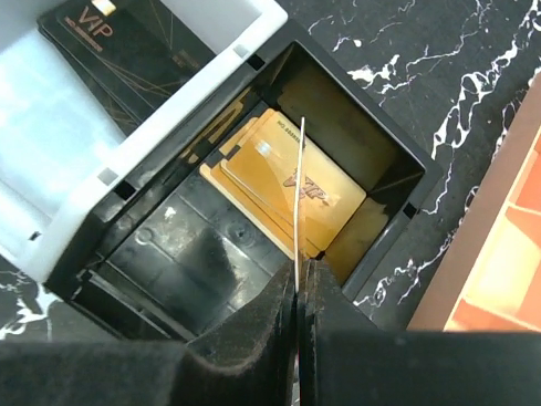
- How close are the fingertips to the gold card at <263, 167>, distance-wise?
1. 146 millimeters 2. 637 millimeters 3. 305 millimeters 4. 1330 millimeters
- 1. 146 millimeters
